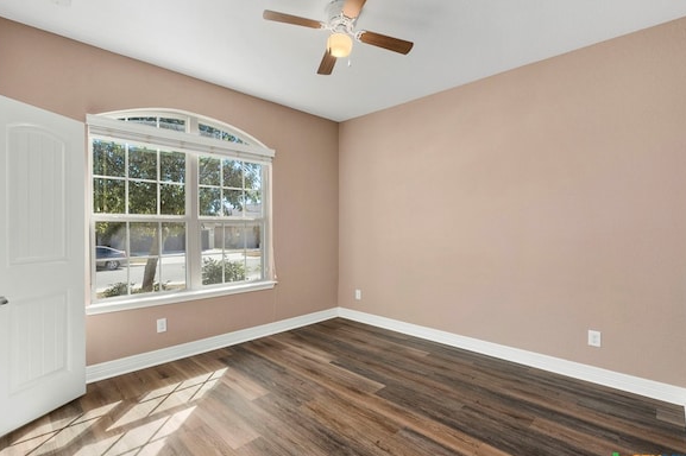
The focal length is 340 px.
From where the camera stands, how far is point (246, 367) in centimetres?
306

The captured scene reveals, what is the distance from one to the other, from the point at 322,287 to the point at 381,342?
124 centimetres

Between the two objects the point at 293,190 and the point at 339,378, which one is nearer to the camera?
the point at 339,378

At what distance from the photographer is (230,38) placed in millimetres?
2691

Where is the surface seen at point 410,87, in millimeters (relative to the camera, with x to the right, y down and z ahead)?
(713, -1498, 3707)

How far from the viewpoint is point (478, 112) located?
140 inches

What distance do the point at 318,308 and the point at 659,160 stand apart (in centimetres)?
370

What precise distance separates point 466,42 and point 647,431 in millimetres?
2991

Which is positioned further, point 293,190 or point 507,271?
point 293,190

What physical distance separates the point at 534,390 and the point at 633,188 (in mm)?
1747

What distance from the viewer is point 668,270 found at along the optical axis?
102 inches

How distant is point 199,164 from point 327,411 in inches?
104

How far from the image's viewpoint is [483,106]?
354 cm

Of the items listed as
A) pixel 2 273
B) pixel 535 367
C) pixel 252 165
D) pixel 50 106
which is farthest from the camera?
pixel 252 165

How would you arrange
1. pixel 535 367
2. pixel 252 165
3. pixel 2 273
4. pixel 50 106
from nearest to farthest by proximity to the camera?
pixel 2 273, pixel 50 106, pixel 535 367, pixel 252 165

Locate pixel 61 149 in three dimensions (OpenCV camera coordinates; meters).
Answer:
(-1.99, -0.56, 2.34)

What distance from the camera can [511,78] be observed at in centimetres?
335

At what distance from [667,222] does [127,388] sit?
4282mm

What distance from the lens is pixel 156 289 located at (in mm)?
3231

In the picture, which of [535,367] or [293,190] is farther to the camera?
[293,190]

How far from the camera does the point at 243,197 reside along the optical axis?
155 inches

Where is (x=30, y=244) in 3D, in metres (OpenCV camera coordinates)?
(-2.04, 0.11, 2.15)

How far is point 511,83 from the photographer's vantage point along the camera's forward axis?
3349 millimetres
